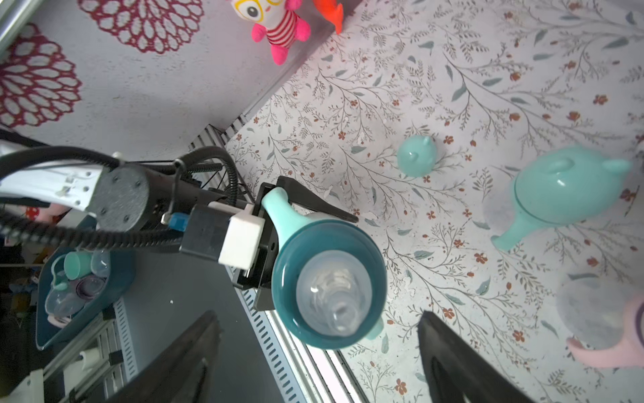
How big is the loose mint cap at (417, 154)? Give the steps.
True size ≈ 6.9 cm
Edge pixels: (417, 135), (417, 177)
Size in the image = 177 − 135 = 42 px
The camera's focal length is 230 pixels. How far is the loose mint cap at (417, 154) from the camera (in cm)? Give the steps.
Distance from the camera = focal length × true size ÷ size in the image = 230 × 6.9 ÷ 42 = 37.8 cm
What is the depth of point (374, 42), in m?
0.526
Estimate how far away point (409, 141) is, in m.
0.395
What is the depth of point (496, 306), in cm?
33.7
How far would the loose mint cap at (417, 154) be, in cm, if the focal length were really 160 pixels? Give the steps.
Distance from the camera = focal length × true size ÷ size in the image = 160 × 6.9 ÷ 42 = 26.3 cm
